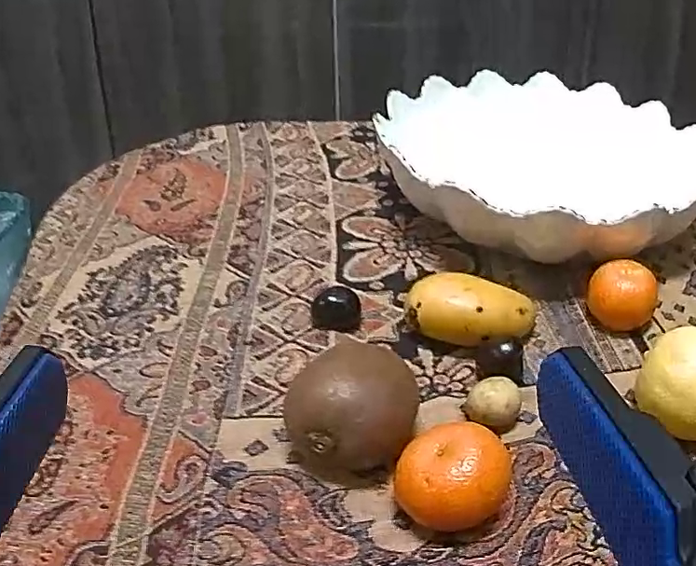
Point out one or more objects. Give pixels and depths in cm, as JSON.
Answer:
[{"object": "tiny brownish fruit", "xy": [493, 403], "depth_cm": 26.2}, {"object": "table", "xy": [160, 487], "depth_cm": 23.9}]

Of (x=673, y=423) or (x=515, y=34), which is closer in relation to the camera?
(x=673, y=423)

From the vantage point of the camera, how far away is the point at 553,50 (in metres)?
0.867

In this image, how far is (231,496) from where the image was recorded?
23.8 cm

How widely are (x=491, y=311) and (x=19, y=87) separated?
91.1 centimetres

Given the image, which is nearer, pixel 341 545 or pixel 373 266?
pixel 341 545

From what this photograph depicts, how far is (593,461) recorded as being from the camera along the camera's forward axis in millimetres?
91

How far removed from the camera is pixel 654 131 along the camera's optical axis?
0.455m

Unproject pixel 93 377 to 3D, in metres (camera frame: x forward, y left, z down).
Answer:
(0.289, 0.136, 0.055)

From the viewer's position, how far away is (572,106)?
20.22 inches

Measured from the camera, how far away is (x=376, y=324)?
1.114ft

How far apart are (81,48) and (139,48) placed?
103 mm

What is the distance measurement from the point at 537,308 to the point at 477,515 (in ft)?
0.567

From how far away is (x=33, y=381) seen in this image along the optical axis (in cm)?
9.2

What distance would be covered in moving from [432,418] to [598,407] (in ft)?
0.625

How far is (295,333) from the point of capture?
33.0 cm

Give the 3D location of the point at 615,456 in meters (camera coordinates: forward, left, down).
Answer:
(0.083, -0.043, 0.029)

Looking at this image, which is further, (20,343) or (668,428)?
(20,343)
